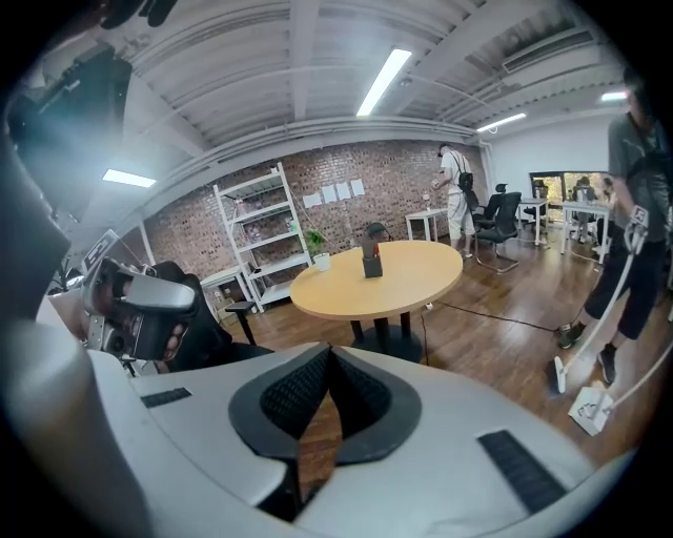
Between the point at <370, 292> and the point at <416, 231>, the one that lies farther from the camera is the point at <416, 231>.
Between the point at <379, 193> and the point at <262, 173>, the one that lies farther from the camera is the point at <379, 193>.
Measured from the camera, the point at <271, 216> is 2.5 m away.
The z-distance from the camera to the point at <288, 249> is 2.7 m.
